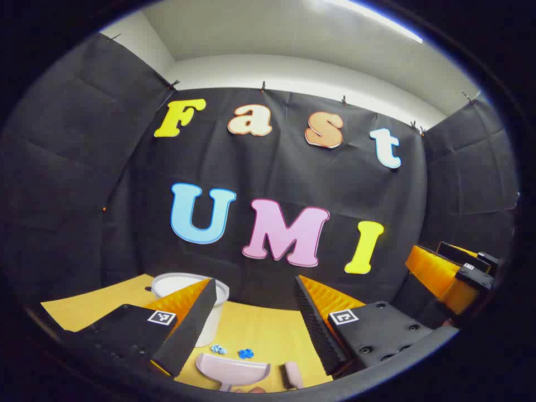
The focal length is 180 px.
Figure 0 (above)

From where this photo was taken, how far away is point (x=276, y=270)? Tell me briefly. About 72.9 cm from the camera.
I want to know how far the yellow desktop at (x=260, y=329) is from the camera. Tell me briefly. Around 52.4 cm.
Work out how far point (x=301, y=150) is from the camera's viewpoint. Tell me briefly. Point (x=301, y=150) sits about 75.7 cm away.
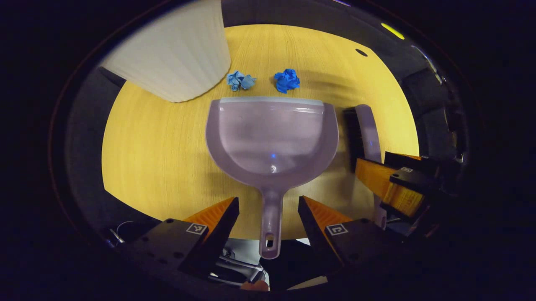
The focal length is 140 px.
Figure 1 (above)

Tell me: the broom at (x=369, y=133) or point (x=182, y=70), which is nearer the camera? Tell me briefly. Point (x=182, y=70).
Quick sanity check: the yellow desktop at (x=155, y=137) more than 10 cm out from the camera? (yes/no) Yes
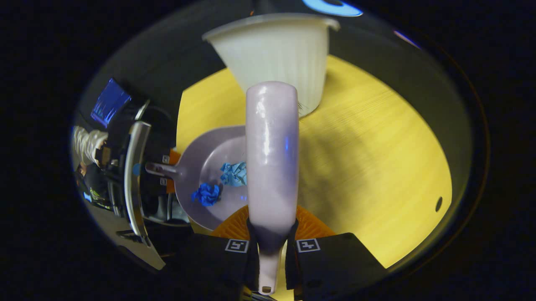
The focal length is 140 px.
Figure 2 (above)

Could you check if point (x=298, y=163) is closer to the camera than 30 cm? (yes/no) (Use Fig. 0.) No
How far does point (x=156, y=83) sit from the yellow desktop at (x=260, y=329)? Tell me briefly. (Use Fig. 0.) It's about 155.6 cm.
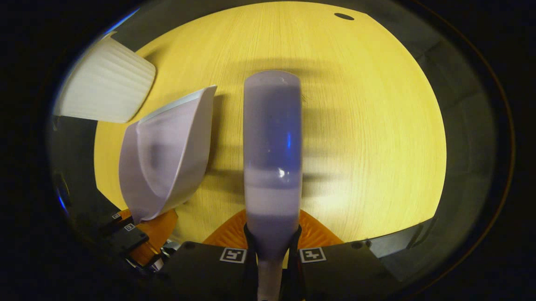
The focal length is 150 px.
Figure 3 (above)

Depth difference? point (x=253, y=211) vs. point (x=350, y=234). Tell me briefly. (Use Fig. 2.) Close to 3.1 cm.
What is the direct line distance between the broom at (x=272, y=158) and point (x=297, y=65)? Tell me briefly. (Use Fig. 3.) Roughly 16.3 cm in a straight line.
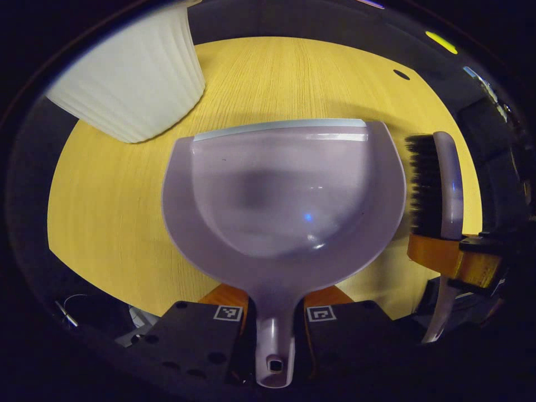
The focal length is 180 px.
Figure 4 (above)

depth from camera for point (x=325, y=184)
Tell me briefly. That's 15.4 cm.
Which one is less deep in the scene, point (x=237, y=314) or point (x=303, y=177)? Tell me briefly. Point (x=237, y=314) sits closer.
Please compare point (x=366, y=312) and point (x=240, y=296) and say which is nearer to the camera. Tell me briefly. Point (x=366, y=312) is nearer the lens.
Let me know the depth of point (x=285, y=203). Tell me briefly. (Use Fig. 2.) I'd estimate 8.9 cm.
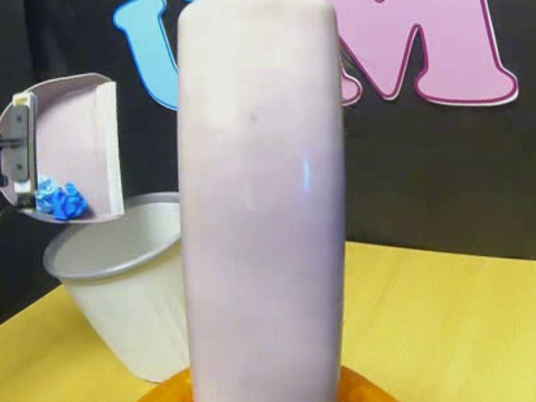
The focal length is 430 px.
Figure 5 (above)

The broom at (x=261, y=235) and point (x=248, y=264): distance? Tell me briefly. Somewhere around 0.8 cm.
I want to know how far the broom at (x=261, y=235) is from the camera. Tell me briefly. The broom at (x=261, y=235) sits about 8.5 cm away.
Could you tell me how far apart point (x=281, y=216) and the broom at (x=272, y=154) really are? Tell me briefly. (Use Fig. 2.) Best guess: 5.2 cm.
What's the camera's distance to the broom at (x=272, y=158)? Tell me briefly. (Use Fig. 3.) Close to 8.4 cm.
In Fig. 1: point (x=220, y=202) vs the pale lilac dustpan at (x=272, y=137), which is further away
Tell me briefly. The pale lilac dustpan at (x=272, y=137), it's more distant.
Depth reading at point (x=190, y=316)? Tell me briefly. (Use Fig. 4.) Around 6.5 cm.
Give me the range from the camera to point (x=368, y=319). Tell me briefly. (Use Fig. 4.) 5.7 cm from the camera.
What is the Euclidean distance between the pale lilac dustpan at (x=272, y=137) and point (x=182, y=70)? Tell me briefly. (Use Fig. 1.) Looks like 18.6 cm.
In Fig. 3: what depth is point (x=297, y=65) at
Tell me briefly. Roughly 16.7 cm from the viewpoint.
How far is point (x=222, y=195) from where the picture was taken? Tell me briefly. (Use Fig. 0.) It's 75.4 cm away.
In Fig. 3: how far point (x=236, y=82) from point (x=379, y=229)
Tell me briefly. Somewhere around 30.9 cm.
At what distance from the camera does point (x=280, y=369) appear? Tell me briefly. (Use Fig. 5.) The depth is 8.8 cm.
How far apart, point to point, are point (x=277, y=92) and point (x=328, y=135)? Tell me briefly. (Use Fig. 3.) I'd say 10.1 cm.
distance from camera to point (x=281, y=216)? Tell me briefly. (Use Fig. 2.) It's 8.9 cm away.
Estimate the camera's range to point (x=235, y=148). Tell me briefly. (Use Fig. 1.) Depth: 20.5 cm.
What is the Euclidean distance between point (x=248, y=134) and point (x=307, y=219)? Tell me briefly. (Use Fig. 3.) About 9.2 cm apart.
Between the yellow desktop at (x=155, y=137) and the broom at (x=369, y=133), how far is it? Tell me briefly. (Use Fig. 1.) About 40.0 cm.
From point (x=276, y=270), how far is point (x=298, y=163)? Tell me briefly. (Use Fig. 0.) They're about 53.5 cm apart.
